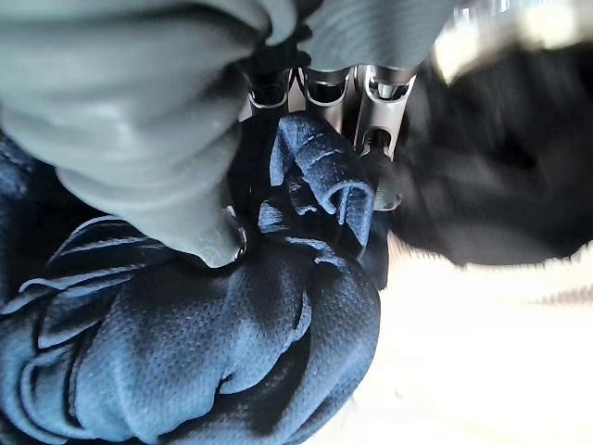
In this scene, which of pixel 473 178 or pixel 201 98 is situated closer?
pixel 201 98

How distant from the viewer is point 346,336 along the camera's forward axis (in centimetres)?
6.8

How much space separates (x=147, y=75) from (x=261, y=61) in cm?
4.2

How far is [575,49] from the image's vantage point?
0.17m

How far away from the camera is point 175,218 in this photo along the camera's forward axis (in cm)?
5.5

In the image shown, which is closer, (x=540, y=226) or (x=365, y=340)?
(x=365, y=340)

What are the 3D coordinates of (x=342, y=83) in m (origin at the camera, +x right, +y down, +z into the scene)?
(0.021, -0.053, 0.101)

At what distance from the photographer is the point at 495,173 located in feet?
0.51

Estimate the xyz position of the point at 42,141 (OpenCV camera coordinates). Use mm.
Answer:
(-32, -13, 39)

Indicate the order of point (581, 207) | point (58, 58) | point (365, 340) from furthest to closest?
point (581, 207), point (365, 340), point (58, 58)

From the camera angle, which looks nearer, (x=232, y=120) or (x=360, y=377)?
(x=232, y=120)

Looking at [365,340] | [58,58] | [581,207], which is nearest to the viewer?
[58,58]

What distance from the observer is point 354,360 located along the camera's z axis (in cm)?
7.1

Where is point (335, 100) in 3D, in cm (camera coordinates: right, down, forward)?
(1.9, -4.9, 10.5)

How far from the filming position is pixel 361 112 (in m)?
0.10

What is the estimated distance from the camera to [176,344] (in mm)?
67

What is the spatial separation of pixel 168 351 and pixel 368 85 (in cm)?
9.3

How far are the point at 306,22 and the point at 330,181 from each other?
0.03m

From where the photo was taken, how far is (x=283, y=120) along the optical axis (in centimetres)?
9.0

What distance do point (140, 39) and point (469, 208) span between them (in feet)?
0.56

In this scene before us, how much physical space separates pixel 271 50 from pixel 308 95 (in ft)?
0.15

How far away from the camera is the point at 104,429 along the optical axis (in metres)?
0.07

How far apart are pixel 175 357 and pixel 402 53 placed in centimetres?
8.3
